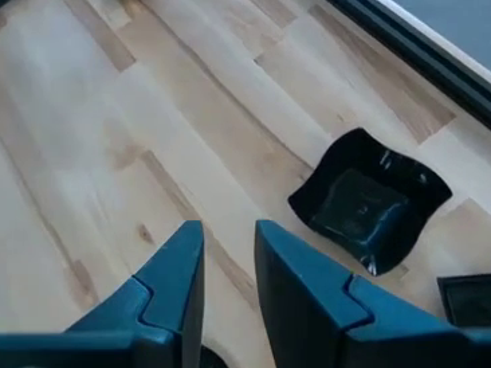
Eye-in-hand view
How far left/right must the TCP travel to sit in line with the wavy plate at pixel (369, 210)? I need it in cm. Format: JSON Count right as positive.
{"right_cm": 12.4}
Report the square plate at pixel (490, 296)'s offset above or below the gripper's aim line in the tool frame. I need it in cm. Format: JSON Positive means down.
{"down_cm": 13.1}
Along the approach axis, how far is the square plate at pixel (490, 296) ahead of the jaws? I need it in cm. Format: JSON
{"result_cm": 15.3}
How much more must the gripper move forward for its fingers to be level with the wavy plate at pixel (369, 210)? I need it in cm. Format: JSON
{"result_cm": 21.4}
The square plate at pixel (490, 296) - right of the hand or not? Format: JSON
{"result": true}
